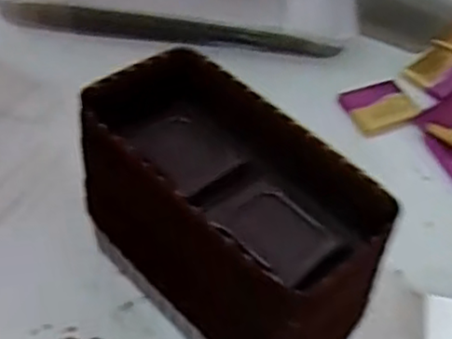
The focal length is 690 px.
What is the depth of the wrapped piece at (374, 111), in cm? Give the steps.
Edges: (350, 119), (408, 95)
True size ≈ 3.6 cm
Size in the image = sqrt((408 - 350)^2 + (119 - 95)^2) = 63 px
Depth = focal length * true size / size in the image = 690 * 3.6 / 63 = 39.4 cm
